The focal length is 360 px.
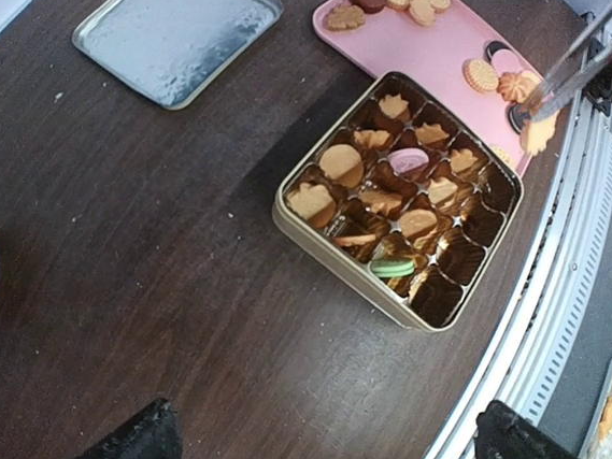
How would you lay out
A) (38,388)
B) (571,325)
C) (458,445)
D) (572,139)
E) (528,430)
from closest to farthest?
(528,430)
(38,388)
(458,445)
(571,325)
(572,139)

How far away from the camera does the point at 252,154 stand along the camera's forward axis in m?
0.333

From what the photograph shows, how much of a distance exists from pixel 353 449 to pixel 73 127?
41.9 centimetres

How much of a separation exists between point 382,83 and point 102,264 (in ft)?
1.002

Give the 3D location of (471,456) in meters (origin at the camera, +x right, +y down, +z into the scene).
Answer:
(0.177, 0.245, 0.310)

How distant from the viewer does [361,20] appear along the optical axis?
0.372 metres

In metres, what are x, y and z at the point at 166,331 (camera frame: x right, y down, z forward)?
(-0.122, 0.088, 0.291)

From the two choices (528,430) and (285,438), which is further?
(285,438)

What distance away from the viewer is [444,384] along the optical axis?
322mm

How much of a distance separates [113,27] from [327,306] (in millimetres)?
385

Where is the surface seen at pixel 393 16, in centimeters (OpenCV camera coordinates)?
(10.6, -26.8, 39.2)

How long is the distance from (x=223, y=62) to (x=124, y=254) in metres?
0.212

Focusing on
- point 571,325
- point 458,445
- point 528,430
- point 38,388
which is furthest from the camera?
point 571,325

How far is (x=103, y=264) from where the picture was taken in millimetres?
291

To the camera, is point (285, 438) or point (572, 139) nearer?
point (285, 438)

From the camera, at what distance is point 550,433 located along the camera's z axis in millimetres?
326

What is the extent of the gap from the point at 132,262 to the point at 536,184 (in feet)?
1.501

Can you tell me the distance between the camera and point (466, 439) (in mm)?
314

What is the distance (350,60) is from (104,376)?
40.4 centimetres

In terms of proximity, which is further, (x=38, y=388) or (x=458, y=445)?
(x=458, y=445)

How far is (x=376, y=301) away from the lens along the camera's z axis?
0.309 meters

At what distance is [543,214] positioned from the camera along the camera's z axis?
0.381m

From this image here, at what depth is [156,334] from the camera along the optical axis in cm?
28.9
